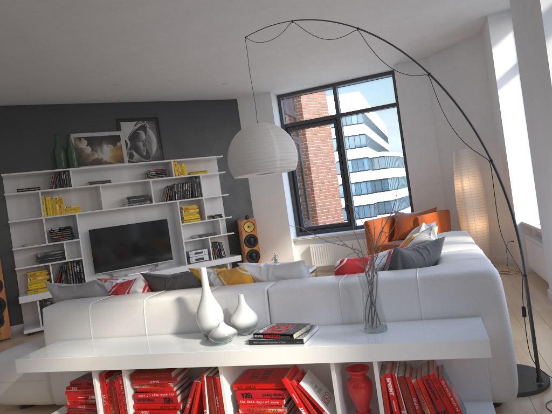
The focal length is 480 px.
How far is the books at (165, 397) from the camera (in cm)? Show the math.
Endpoints: (134, 401), (188, 388)
True span: about 32.3 cm
Span in the image = sqrt((188 - 134)^2 + (401 - 388)^2) = 56 px
Distance from the camera = focal length * true span / span in the image = 480 * 32.3 / 56 = 276.9 cm
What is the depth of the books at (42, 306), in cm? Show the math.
Endpoints: (39, 300), (42, 324)
True span: about 32.4 cm
Span in the image = sqrt((42 - 39)^2 + (324 - 300)^2) = 24 px
Distance from the camera = focal length * true span / span in the image = 480 * 32.4 / 24 = 648.0 cm
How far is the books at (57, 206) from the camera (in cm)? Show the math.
Endpoints: (56, 196), (58, 214)
True span: about 25.0 cm
Span in the image = sqrt((58 - 56)^2 + (214 - 196)^2) = 18 px
Distance from the camera = focal length * true span / span in the image = 480 * 25.0 / 18 = 666.7 cm
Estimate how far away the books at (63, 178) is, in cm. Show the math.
Endpoints: (61, 171), (64, 187)
True span: about 22.0 cm
Span in the image = sqrt((64 - 61)^2 + (187 - 171)^2) = 16 px
Distance from the camera = focal length * true span / span in the image = 480 * 22.0 / 16 = 660.0 cm
